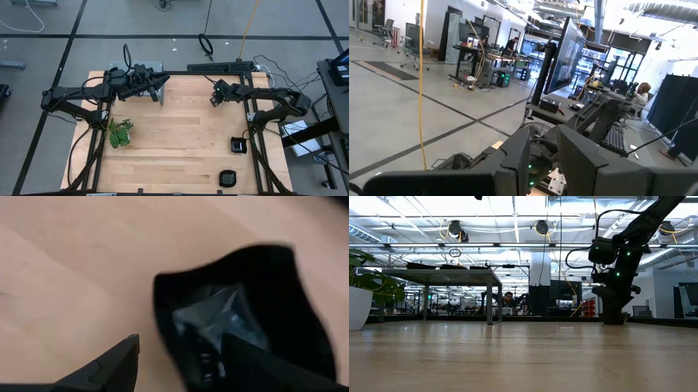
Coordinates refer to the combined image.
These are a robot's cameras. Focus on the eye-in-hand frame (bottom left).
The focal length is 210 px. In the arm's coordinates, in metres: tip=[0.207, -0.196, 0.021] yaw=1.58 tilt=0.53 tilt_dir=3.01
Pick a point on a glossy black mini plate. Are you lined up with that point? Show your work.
Glossy black mini plate: at (253, 298)
Where the gripper would land: (178, 341)
Gap right in the picture ≈ 0.043 m
Gap up in the picture ≈ 0.024 m
Picture right, in the arm's axes = (cos(yaw), sin(yaw)) = (cos(1.58), sin(1.58)) = (-0.009, 1.000)
Picture up, in the arm's axes = (-sin(yaw), cos(yaw)) = (-1.000, -0.009)
Move = gap right × picture right + gap up × picture up = 0.043 × (-0.009, 1.000) + 0.024 × (-1.000, -0.009) = (-0.024, 0.043) m
Goal = tip + move = (0.207, -0.196) + (-0.024, 0.043) = (0.183, -0.153) m
Length of the move = √((-0.024)² + 0.043²) = 0.049 m
Lined up (within 0.02 m)? 0.049 ≥ 0.02, so no
